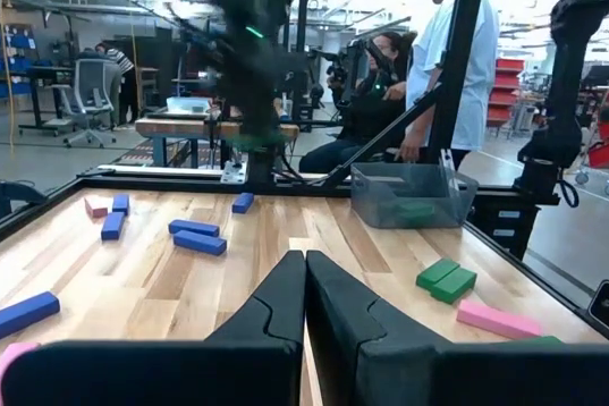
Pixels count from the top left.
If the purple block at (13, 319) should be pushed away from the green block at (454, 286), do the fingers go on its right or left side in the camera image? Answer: right
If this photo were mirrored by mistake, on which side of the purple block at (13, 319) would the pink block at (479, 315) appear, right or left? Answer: left
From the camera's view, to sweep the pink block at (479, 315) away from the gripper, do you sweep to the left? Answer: no
